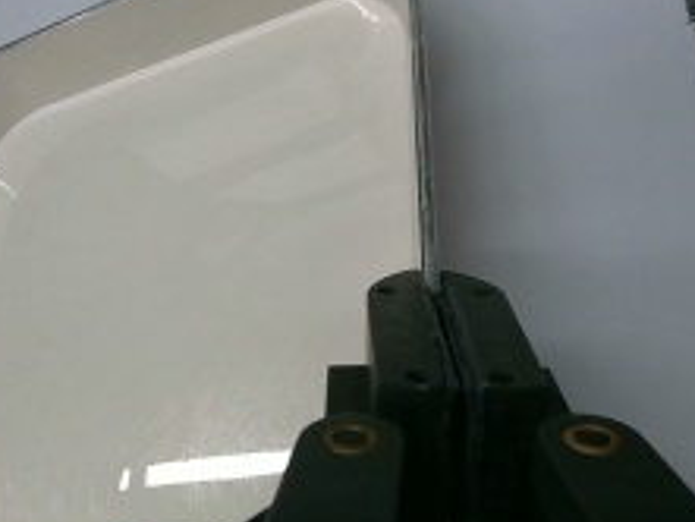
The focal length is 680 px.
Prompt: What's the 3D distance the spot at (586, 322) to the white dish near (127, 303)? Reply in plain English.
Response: I'd say 10.0 centimetres.

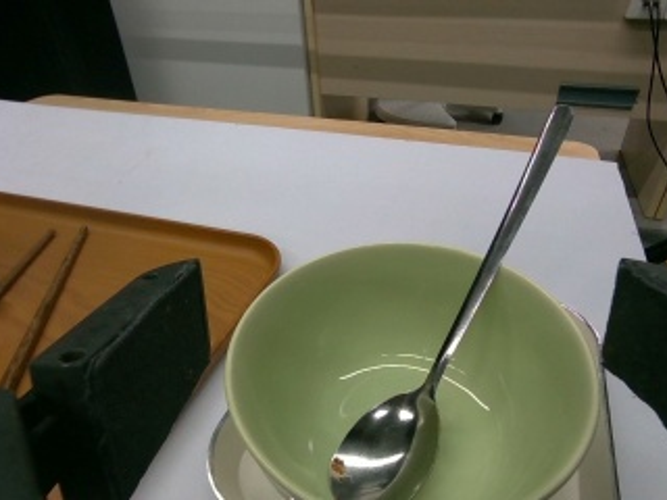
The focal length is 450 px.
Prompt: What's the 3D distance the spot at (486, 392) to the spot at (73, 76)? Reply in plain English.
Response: I'd say 161.8 centimetres.

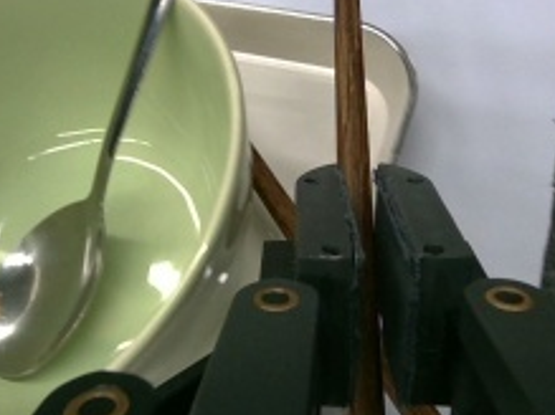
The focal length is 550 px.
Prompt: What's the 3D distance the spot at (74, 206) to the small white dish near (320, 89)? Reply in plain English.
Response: I'd say 8.8 centimetres.

